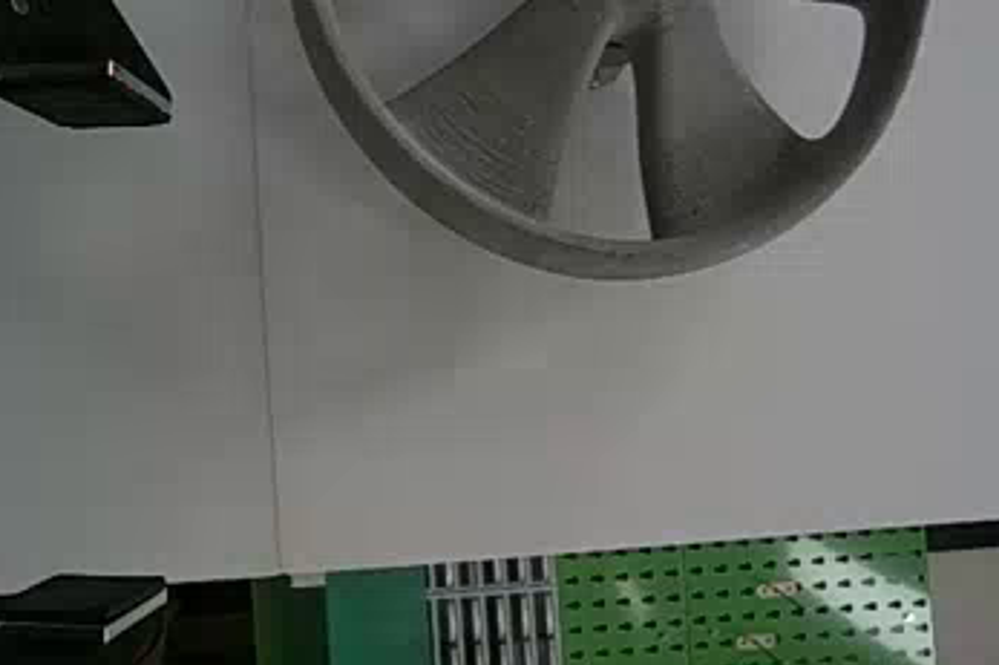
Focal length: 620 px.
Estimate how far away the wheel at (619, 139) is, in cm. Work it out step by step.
True size ≈ 23.1 cm
Endpoints: (355, 139), (876, 139)
Size in the image = 876 - 355 = 521 px
Depth = focal length * true size / size in the image = 620 * 23.1 / 521 = 27.5 cm
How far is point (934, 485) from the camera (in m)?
0.365
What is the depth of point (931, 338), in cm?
36.8
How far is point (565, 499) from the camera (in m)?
0.363
